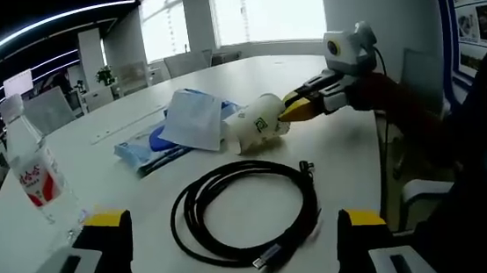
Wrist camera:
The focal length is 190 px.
(1) What is the longest dimension of the paper cup?
Solution: Roughly 0.094 m at its longest.
(2) Determine whether the paper cup is narrower than 0.13 m. Write 1 for yes and 0 for no.
Solution: 1
